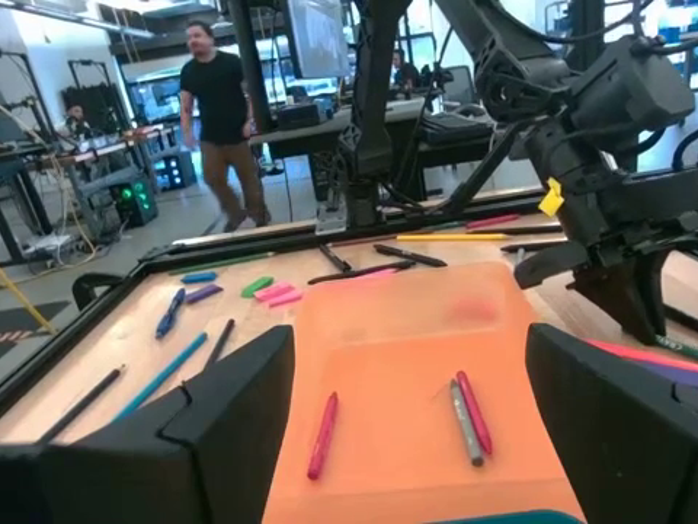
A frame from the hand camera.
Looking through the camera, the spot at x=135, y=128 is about 192.9 in away.
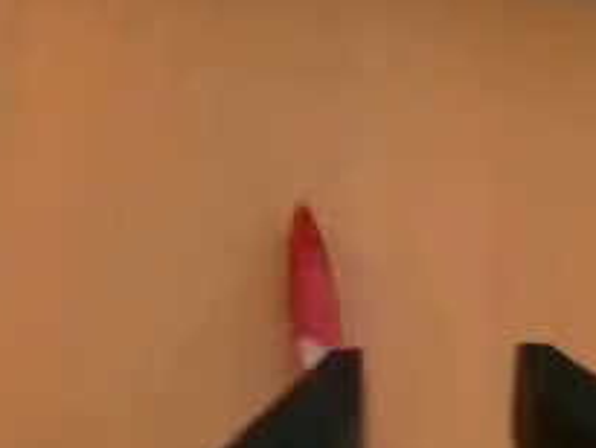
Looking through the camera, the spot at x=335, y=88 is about 7.5 in away.
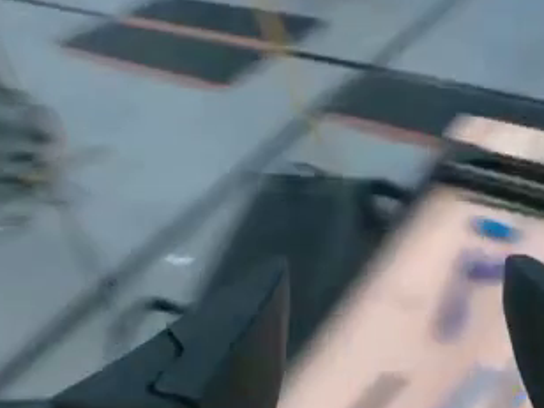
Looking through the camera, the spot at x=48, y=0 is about 171.7 in away.
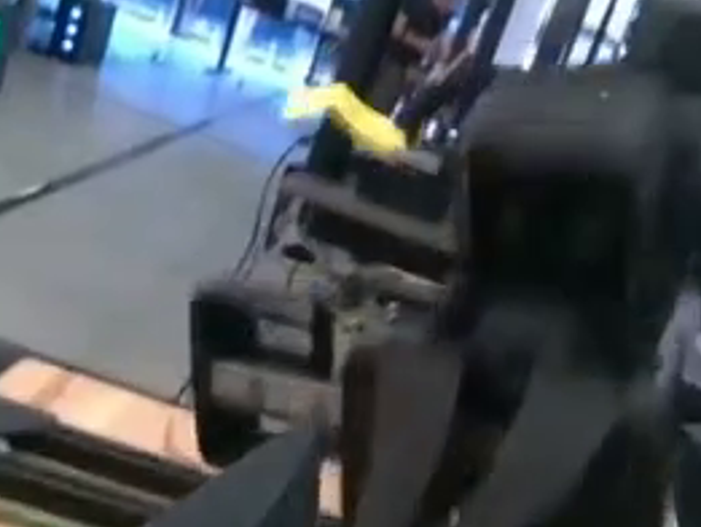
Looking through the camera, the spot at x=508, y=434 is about 7.4 in away.
